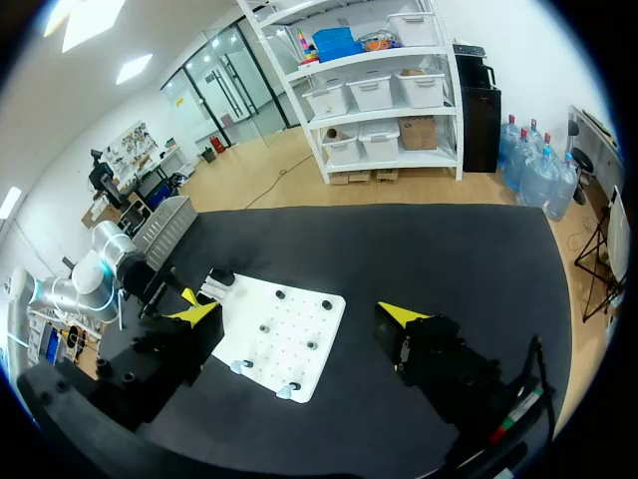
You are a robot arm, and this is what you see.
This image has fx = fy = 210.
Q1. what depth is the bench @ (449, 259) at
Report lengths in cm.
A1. That's 25.4 cm.

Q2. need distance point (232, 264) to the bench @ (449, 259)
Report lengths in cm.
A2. Around 40.1 cm.

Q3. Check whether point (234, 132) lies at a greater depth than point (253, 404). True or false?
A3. true

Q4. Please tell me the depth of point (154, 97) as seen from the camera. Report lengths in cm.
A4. About 303.2 cm from the camera.

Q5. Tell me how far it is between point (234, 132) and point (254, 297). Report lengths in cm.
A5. Around 438.4 cm, point to point.

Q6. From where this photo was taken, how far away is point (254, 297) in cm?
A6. About 33.7 cm.

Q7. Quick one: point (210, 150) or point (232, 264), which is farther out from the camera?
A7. The more distant is point (210, 150).

